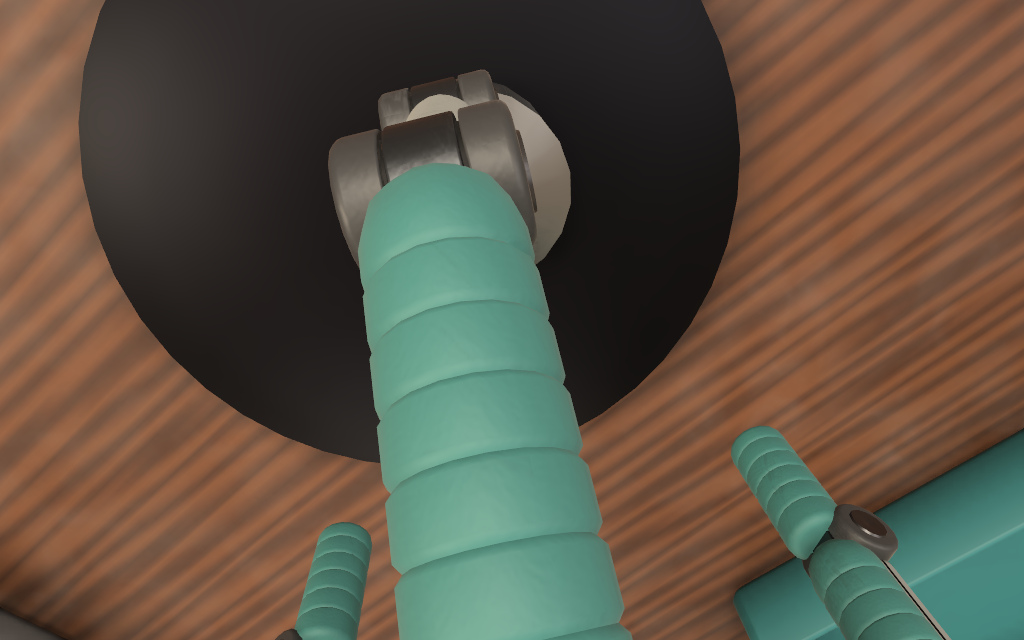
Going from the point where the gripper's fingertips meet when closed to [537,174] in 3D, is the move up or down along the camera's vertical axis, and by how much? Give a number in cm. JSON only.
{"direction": "up", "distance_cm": 6.7}

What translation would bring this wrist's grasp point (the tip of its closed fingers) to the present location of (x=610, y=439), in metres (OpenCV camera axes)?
(0.050, 0.044, 0.168)

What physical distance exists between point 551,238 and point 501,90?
2.06 inches

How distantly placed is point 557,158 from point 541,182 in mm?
11

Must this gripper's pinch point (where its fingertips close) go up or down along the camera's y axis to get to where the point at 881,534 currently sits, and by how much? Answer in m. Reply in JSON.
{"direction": "down", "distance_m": 0.030}

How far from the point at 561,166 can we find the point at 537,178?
1.1cm

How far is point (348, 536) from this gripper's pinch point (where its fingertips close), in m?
0.066

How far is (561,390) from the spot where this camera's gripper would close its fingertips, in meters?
0.126

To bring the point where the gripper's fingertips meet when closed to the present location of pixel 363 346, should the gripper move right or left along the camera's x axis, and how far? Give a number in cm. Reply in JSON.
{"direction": "left", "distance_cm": 6.7}

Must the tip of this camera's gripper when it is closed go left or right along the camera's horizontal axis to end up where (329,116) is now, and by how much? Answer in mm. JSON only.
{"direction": "left", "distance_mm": 69}

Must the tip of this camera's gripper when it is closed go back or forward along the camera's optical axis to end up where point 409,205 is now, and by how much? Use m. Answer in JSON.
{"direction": "back", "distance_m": 0.122}

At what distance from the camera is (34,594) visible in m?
0.358

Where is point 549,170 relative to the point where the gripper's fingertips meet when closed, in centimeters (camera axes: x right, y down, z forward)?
(0.9, -6.9, 3.7)

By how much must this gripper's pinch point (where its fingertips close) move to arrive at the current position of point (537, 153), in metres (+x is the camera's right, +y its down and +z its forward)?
(0.005, -0.074, 0.034)

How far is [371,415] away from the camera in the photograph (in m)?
0.291

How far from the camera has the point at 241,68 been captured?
223 mm

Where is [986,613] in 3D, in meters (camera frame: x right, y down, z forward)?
(0.316, 0.196, 0.428)

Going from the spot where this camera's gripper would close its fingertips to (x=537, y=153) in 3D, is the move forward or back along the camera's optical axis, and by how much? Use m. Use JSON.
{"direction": "forward", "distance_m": 0.034}

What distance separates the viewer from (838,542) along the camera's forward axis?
14.6 centimetres

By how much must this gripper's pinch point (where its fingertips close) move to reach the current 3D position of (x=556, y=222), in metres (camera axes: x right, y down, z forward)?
(0.012, -0.054, 0.048)
